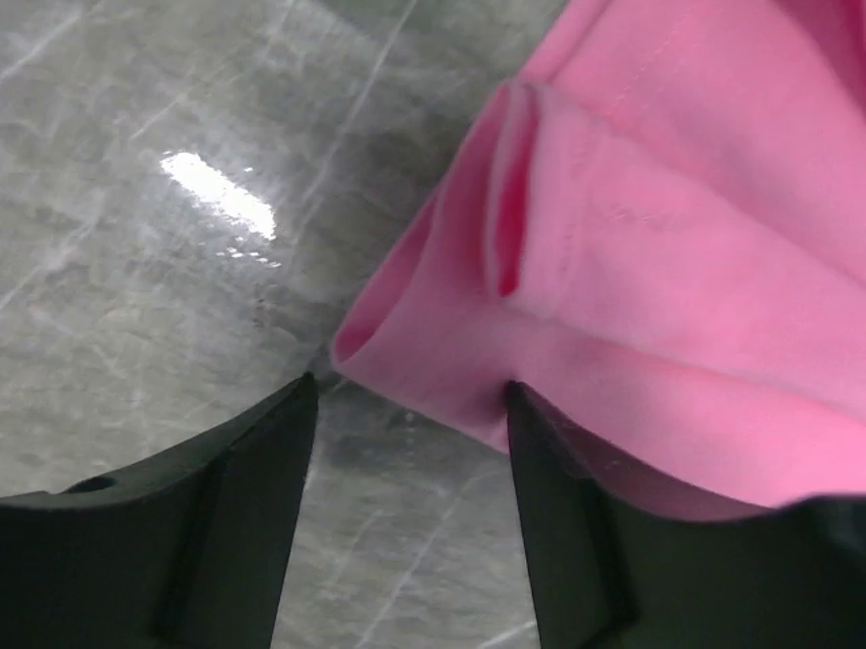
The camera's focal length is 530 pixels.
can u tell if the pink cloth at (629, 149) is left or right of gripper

right

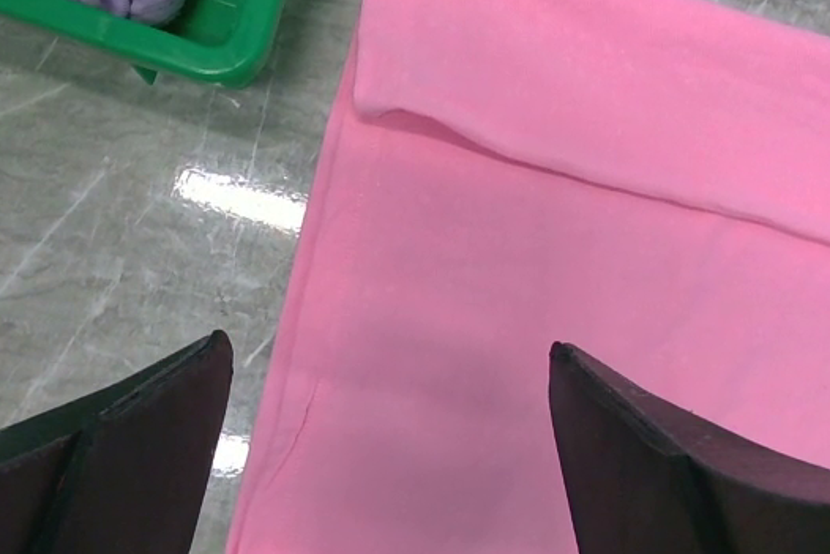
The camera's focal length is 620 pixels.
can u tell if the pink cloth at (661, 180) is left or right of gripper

right

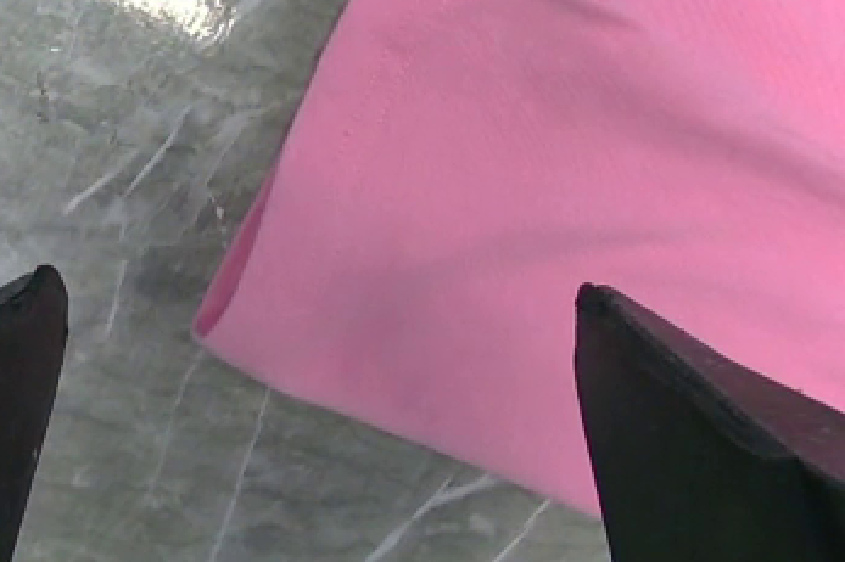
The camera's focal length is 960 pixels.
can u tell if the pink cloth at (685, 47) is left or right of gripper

right

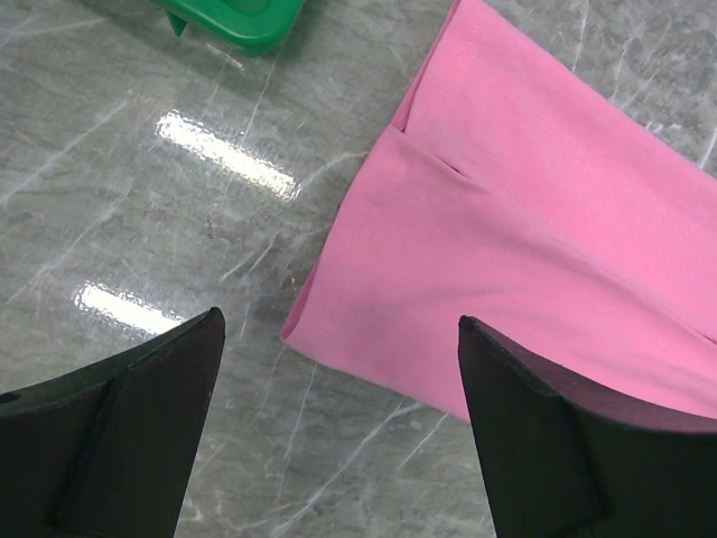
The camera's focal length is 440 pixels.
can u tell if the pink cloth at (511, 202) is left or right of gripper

right

